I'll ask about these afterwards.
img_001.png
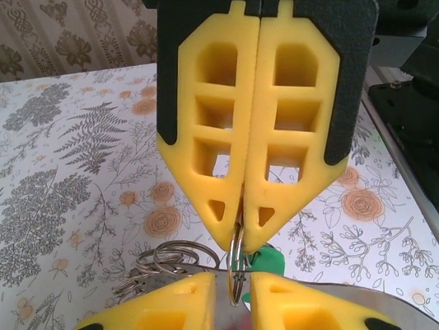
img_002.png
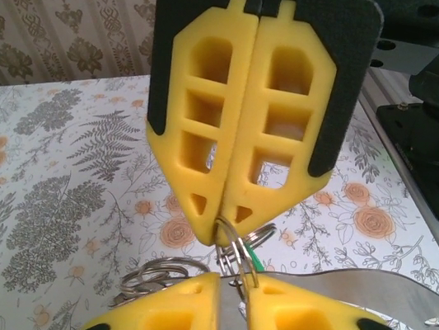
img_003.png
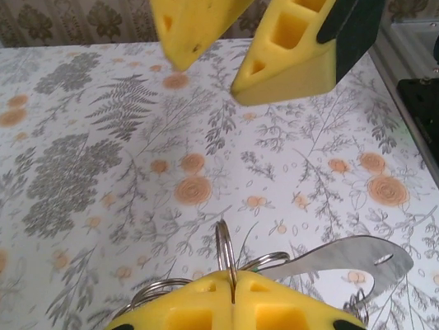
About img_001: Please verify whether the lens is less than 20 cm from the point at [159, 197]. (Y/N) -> N
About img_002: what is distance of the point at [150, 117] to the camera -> About 8.8 cm
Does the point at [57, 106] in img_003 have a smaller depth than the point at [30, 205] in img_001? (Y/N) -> N
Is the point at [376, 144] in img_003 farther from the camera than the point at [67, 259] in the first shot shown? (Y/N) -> Y
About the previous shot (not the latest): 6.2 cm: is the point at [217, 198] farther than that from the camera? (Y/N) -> Y
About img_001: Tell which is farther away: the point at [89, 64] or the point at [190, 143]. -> The point at [89, 64]
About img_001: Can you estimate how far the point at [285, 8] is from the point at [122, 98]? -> About 47.4 cm
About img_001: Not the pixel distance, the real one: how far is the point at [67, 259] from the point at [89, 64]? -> About 45.2 cm
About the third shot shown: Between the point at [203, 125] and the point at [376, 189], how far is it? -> About 21.8 cm
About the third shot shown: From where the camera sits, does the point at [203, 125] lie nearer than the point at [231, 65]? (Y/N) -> Y
